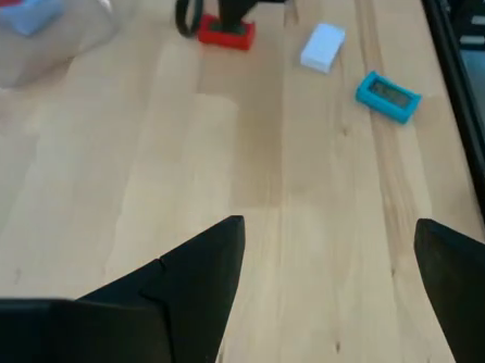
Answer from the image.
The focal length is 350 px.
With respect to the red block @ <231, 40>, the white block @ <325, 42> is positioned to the right in the frame.
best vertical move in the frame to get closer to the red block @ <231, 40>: up
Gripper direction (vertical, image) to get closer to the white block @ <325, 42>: up.
